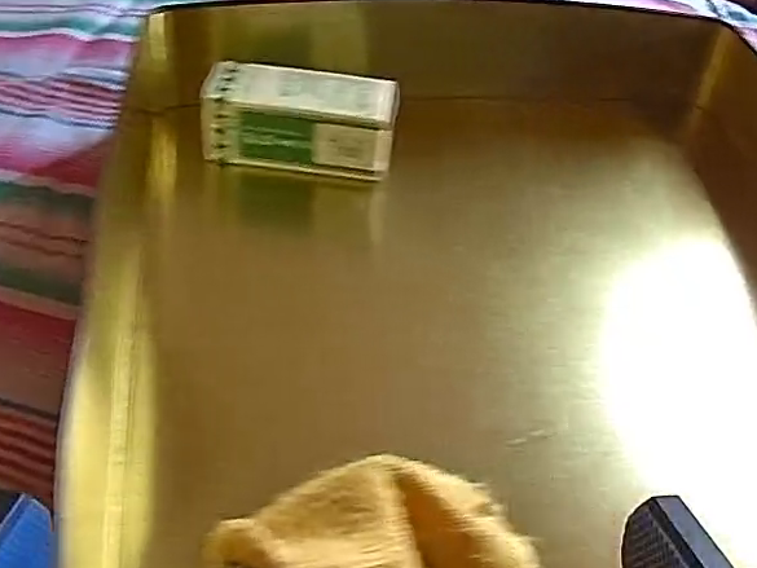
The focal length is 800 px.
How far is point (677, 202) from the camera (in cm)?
31.3
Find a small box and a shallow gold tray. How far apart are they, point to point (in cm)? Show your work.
Small box: at (264, 117), depth ~ 29.6 cm
Shallow gold tray: at (616, 274), depth ~ 28.0 cm
Offset in the image plane ~ 14.3 cm
Depth offset = 29.6 - 28.0 = 1.6 cm
Total distance = sqrt(offset in the image plane**2 + depth offset**2) = sqrt(14.3**2 + 1.6**2) = 14.4 cm
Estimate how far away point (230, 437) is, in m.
0.224
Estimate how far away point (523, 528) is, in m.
0.207
